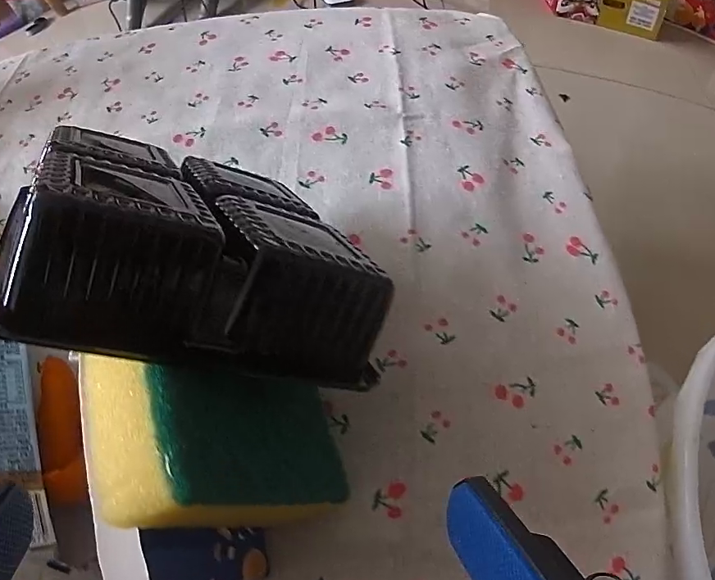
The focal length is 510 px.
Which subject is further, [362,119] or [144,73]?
[144,73]

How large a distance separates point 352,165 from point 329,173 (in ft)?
0.042

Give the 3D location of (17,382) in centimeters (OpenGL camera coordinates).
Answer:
(-12.6, -3.3, -15.5)

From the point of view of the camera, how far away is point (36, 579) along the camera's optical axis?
11.5 cm

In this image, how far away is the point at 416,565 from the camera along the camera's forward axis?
6.45 inches

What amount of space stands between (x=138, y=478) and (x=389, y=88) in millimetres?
255

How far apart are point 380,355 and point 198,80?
8.54 inches

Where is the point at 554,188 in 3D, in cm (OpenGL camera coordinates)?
(11.0, 5.6, -26.0)

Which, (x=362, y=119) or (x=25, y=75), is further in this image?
(x=25, y=75)

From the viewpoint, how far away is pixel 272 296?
124 millimetres

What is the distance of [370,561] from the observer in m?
0.164

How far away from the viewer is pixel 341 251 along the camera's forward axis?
0.145 meters

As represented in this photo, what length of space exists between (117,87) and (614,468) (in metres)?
0.364

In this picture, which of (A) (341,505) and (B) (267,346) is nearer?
(B) (267,346)

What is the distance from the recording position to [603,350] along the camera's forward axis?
213 millimetres

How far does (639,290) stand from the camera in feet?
1.963

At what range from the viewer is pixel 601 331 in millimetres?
218
